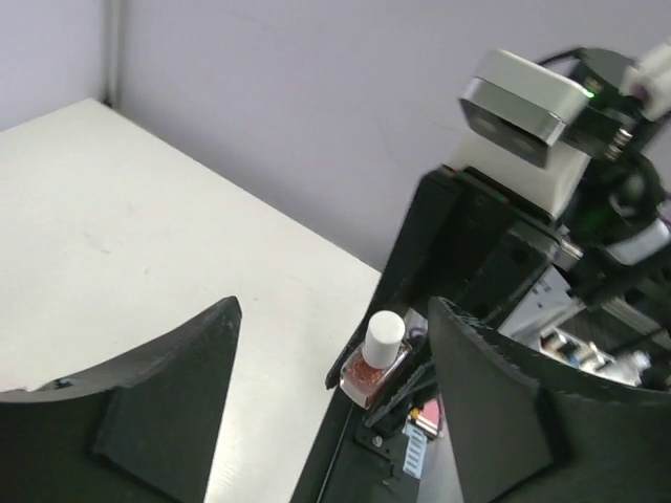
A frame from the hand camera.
For a two-finger grasp, how wide is the white cap @ (385,332)? Answer in a sentence.
Answer:
The white cap @ (385,332) has a width of 0.015 meters.
What's the z-distance of the white cap @ (385,332) from the camera? Answer in a sentence.
Answer:
From the lens, the white cap @ (385,332) is about 0.180 meters away.
How far away does the small bottle @ (369,367) sit from the point where this was shot? Answer in a sentence.
Answer:
In this image, the depth of the small bottle @ (369,367) is roughly 0.197 meters.
